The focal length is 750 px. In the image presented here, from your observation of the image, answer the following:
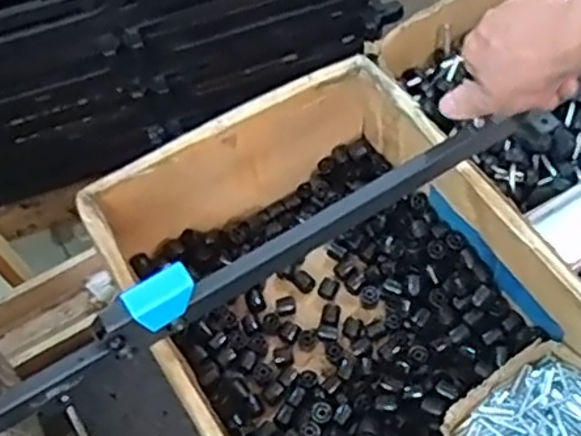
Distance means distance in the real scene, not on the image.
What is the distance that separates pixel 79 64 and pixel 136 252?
840 millimetres

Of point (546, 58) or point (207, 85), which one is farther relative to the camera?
point (207, 85)

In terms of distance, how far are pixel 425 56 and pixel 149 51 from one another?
0.742 meters

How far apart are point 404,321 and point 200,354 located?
224 mm

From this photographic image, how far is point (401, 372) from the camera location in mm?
757

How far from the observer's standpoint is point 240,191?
0.883 meters

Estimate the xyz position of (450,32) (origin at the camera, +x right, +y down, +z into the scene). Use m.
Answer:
(0.201, -0.230, 0.946)

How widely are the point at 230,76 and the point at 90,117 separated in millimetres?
336

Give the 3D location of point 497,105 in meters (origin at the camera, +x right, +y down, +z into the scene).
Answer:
(0.167, -0.090, 0.597)

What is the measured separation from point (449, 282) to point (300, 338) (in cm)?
17.5

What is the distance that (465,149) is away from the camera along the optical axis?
689 mm

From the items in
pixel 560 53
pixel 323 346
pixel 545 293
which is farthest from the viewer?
pixel 323 346

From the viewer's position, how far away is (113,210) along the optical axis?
782 millimetres

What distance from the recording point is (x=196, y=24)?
1.560 m

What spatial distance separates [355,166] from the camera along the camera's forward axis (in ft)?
2.954

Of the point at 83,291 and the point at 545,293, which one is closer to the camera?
the point at 545,293

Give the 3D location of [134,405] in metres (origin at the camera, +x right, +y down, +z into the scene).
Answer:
(-0.172, 0.207, 0.826)

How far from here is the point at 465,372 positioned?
76.9 centimetres

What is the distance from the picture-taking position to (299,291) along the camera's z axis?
0.852m

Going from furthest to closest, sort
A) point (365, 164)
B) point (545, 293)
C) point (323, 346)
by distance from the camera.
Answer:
point (365, 164)
point (323, 346)
point (545, 293)

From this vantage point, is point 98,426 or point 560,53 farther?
point 98,426

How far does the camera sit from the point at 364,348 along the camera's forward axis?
2.625ft

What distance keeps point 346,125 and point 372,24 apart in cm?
78.5
